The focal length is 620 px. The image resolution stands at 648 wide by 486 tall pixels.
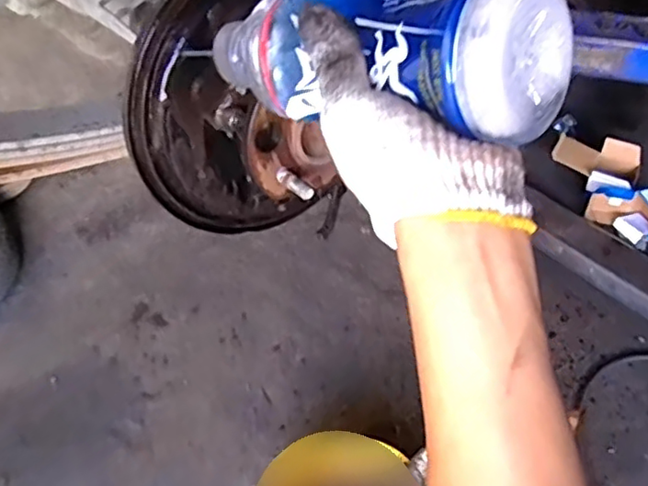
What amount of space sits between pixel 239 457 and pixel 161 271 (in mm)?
738

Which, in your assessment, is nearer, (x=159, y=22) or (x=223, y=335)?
(x=159, y=22)

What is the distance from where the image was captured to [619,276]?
1.78 metres

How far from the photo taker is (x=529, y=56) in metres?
0.25

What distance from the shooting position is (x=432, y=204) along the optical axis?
0.818 ft

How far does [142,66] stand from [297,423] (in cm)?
132.3

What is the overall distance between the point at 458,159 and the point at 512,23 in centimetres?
5.8

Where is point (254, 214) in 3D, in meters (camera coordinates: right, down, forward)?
(-0.061, -0.027, 0.585)

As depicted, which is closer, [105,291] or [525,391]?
[525,391]

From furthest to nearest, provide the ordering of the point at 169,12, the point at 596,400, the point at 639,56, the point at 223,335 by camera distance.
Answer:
the point at 223,335 → the point at 596,400 → the point at 639,56 → the point at 169,12

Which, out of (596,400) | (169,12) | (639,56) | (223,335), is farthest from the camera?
(223,335)

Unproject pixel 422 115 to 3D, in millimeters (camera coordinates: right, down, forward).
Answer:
(43, -55, 264)

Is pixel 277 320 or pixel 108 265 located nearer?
pixel 277 320

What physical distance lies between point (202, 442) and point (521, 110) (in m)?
1.48

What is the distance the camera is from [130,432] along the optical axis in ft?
5.35

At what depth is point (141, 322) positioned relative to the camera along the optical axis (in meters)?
1.84

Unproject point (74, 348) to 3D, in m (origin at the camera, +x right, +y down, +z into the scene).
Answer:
(-0.654, 0.282, 1.771)

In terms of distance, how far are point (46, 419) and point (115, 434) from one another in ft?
0.58

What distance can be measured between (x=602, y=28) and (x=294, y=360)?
4.009 feet

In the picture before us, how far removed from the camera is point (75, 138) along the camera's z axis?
1.768ft

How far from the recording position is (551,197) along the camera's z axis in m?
1.98

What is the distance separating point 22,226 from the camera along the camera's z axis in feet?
7.42

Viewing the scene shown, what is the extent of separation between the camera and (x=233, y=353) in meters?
1.74
